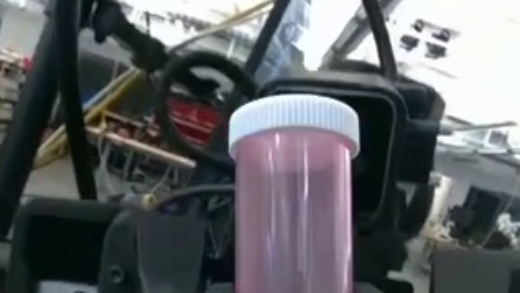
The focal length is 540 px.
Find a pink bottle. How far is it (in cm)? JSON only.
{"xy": [292, 283], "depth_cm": 9.3}
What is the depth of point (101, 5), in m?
0.732
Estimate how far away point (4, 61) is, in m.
4.769
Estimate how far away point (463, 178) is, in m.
4.675
